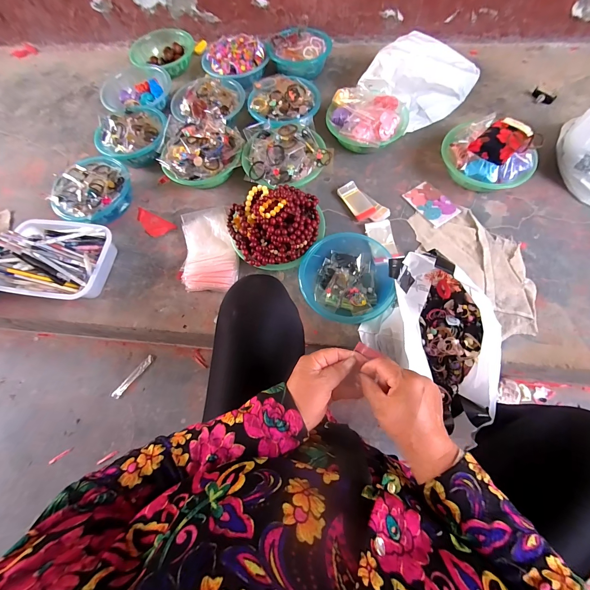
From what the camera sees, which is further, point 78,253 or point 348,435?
point 78,253

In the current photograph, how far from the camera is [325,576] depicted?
18.9 cm

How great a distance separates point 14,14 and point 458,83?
1687 millimetres

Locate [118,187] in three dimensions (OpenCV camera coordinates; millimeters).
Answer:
(-491, -299, 801)

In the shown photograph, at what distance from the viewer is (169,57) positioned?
1.091 metres

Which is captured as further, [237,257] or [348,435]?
[237,257]

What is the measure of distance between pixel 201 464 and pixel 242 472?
6.7 cm

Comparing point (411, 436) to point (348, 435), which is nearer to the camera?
point (411, 436)

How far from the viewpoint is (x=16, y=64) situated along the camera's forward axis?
116.0 centimetres

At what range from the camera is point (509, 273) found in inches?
28.62

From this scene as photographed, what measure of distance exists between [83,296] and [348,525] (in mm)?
762

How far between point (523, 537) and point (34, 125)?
159.7cm

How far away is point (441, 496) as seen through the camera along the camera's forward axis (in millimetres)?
272

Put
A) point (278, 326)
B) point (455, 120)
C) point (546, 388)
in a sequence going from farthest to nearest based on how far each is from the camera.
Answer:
1. point (455, 120)
2. point (546, 388)
3. point (278, 326)

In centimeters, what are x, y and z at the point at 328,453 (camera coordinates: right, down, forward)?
(3.7, 17.6, 32.0)

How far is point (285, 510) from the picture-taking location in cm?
22.3

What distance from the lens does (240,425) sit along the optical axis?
0.322 m

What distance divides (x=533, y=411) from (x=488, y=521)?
263mm

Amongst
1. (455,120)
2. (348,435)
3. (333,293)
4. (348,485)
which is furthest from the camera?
(455,120)

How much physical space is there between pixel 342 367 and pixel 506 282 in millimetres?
596

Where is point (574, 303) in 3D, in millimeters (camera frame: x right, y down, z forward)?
(677, 21, 699)

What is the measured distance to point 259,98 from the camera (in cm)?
89.4

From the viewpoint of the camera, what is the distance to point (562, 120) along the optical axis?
91.8cm
